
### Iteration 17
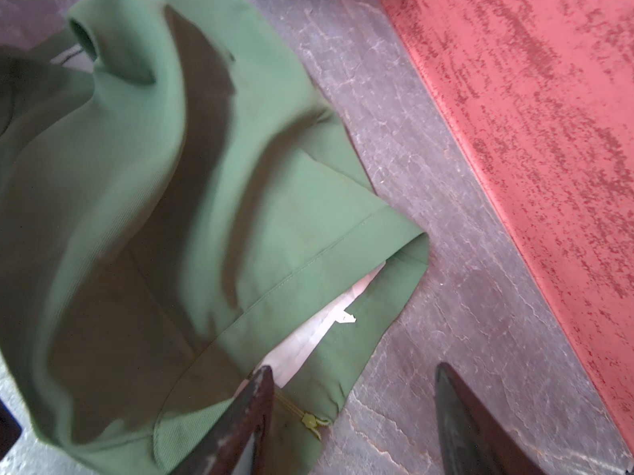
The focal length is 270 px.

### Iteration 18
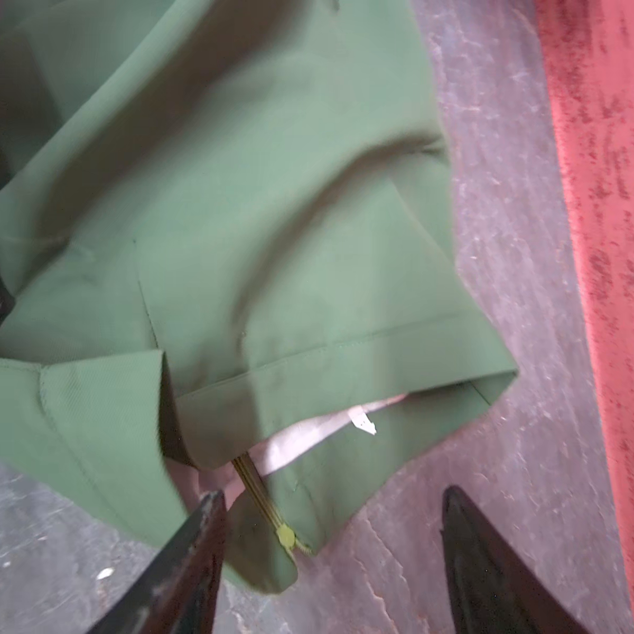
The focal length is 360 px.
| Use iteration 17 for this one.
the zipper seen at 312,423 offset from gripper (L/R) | Left by 0.032 m. |
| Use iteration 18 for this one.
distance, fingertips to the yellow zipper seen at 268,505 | 0.131 m. |
